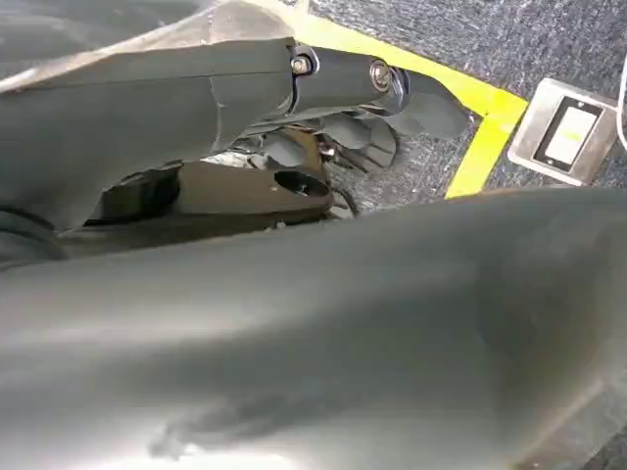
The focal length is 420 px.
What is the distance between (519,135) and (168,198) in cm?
54.6

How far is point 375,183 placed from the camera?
0.732m

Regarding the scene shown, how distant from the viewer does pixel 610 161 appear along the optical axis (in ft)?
1.856

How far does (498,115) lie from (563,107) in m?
0.089

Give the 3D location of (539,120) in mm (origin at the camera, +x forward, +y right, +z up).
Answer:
(587, 331, 167)

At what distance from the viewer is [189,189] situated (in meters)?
0.275

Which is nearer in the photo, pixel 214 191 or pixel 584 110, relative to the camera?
pixel 214 191

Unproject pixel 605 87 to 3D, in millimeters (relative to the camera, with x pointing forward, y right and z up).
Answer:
(540, 401, 203)

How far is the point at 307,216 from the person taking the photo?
329 mm

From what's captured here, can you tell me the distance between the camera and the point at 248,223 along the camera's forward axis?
0.281 metres

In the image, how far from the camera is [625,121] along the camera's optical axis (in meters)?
0.541

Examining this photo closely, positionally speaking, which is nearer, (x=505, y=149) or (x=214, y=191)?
(x=214, y=191)

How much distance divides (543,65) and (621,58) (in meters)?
0.096

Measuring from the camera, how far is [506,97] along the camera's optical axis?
599 mm

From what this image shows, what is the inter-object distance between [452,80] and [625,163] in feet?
0.905

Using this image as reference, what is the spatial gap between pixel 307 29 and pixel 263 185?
479mm

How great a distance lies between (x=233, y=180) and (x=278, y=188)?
0.039 metres

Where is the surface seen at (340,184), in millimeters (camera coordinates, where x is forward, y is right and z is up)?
(761, 50, 91)

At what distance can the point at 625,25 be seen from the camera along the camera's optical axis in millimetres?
509

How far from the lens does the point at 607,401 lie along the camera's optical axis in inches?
26.90
